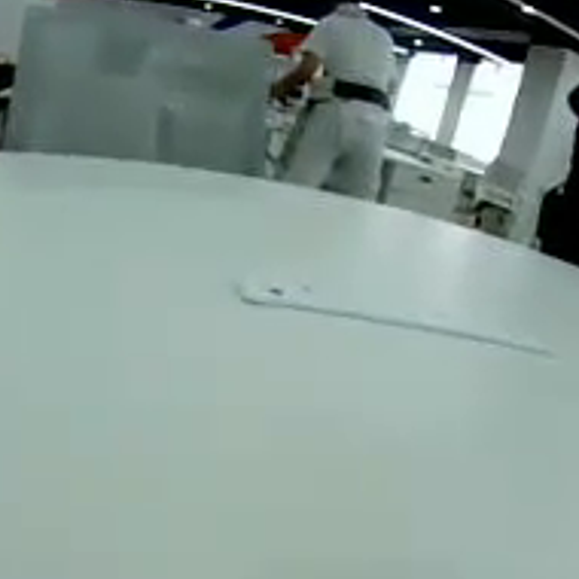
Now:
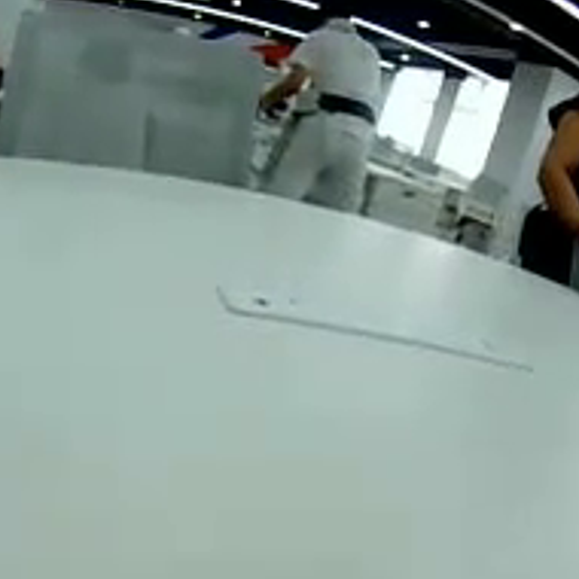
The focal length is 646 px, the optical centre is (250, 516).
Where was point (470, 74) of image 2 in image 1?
[485, 58]
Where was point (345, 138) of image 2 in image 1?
[361, 125]
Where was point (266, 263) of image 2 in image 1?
[283, 252]
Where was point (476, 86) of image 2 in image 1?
[491, 70]
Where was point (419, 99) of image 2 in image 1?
[433, 83]
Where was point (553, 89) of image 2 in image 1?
[567, 72]
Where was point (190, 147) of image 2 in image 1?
[204, 138]
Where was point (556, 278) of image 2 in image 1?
[576, 262]
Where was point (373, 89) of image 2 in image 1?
[387, 75]
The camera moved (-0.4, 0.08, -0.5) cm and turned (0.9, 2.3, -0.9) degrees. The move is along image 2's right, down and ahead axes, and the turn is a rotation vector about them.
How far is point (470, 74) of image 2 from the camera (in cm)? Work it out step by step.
Same point in image 1: (485, 58)
Lens distortion: too large to triangulate
Depth ≈ 513.1 cm
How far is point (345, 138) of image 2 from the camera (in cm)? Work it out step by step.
Same point in image 1: (361, 125)
Lens distortion: too large to triangulate
Depth ≈ 232.6 cm
